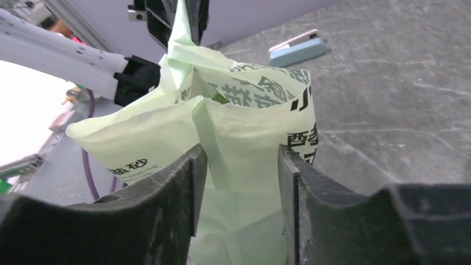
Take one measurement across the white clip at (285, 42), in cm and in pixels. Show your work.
Physical size ≈ 9.8 cm
Edge pixels: (268, 49), (318, 32)
Size in the image = √((318 − 268)² + (49 − 32)²) = 53 px
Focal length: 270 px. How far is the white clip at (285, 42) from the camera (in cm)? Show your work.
Depth = focal length × physical size / size in the image = 270 × 9.8 / 53 = 49.9 cm
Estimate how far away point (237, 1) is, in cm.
62.3
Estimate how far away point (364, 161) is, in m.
0.315
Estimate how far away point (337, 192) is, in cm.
7.8
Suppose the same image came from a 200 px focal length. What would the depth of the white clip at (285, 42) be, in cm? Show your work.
Depth = focal length × physical size / size in the image = 200 × 9.8 / 53 = 37.0 cm
